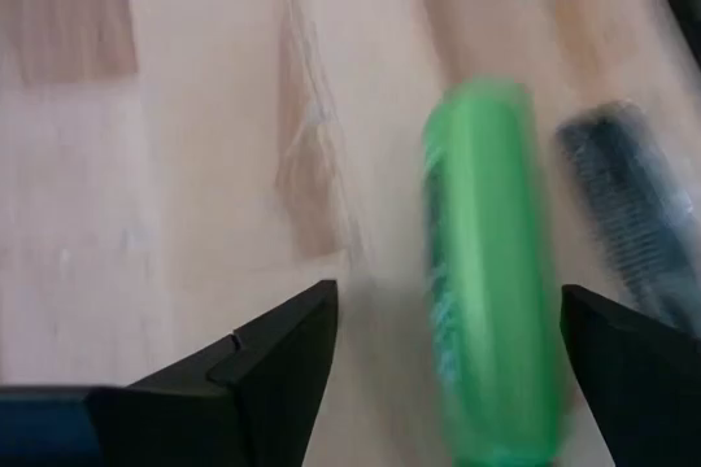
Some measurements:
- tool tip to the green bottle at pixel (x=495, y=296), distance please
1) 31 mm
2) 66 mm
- 1) 31 mm
